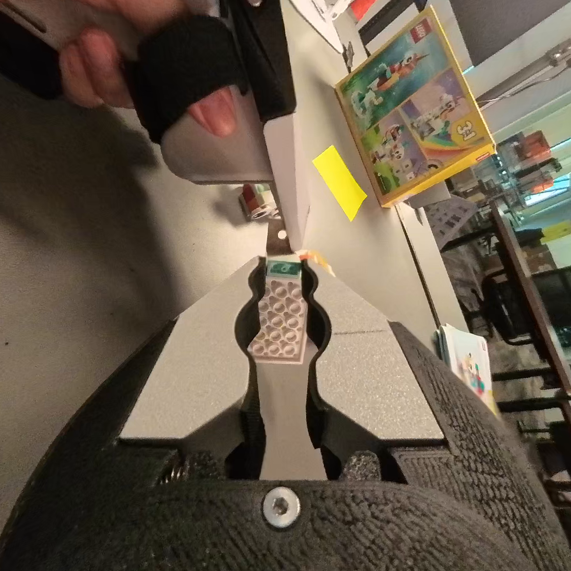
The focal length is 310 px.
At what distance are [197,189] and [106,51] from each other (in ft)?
0.269

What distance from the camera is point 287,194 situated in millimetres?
142

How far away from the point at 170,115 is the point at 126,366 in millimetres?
100

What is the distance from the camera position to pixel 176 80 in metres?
0.115

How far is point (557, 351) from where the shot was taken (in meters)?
1.800

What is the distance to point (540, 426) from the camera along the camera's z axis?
441.8cm

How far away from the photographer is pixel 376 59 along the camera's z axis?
0.428 metres

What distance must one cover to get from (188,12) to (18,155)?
0.088m

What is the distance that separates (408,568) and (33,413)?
0.119m

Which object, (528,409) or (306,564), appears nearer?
(306,564)

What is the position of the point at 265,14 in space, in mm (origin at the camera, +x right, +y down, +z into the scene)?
(-7, -90, 106)

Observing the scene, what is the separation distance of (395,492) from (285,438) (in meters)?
0.140

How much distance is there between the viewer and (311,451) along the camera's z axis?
19.0cm

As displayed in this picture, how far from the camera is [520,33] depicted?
1.771m

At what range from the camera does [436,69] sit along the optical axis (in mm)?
386

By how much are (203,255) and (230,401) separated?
12.4 cm

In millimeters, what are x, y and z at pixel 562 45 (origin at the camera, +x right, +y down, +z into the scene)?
(507, -440, 584)

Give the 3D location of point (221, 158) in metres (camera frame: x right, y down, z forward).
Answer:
(-0.028, -0.055, 0.137)

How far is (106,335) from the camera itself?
12.9 centimetres
